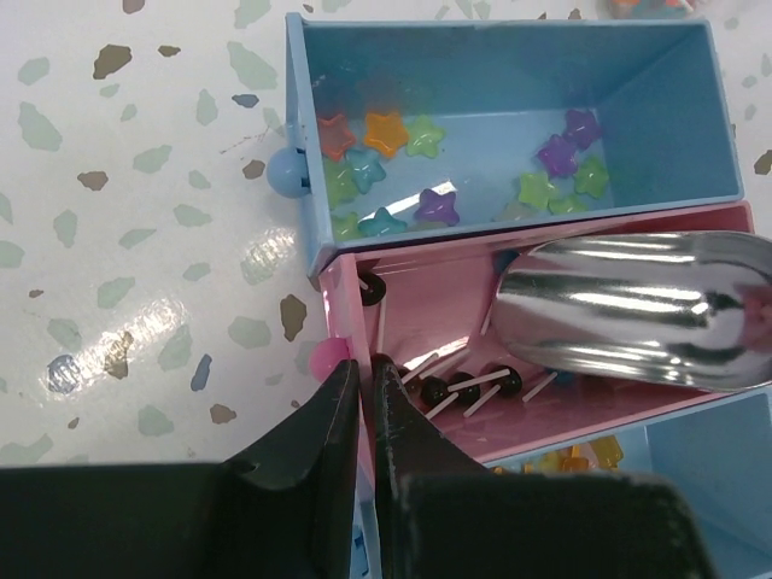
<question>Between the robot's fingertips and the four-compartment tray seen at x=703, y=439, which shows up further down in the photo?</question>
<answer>the four-compartment tray seen at x=703, y=439</answer>
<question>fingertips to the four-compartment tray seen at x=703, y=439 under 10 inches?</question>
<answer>yes</answer>
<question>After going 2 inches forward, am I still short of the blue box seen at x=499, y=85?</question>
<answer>yes</answer>
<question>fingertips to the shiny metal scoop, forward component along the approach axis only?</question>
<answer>approx. 1 inch</answer>
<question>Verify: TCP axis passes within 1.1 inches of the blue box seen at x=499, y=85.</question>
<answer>no</answer>
